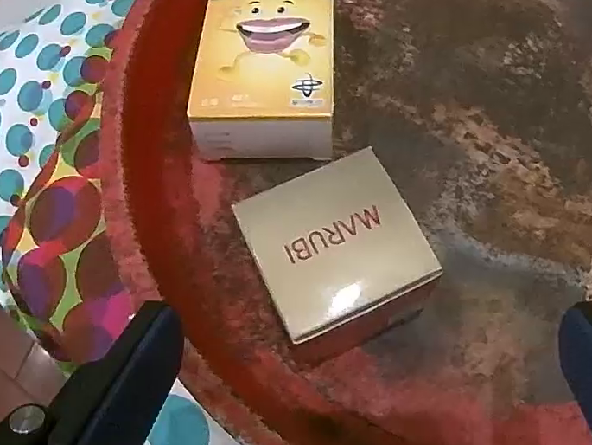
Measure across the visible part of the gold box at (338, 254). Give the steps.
Real size ≈ 4.3 cm
Edges: (268, 287), (415, 220)
Size in pixels = sqrt((415 - 268)^2 + (287 - 220)^2) = 162 px
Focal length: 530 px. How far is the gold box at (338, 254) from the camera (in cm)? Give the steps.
Depth = focal length * real size / size in pixels = 530 * 4.3 / 162 = 14.1 cm
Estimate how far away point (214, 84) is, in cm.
18.0
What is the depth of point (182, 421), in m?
0.153
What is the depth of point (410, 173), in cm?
20.0
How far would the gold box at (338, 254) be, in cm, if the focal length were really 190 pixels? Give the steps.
Depth = focal length * real size / size in pixels = 190 * 4.3 / 162 = 5.0 cm
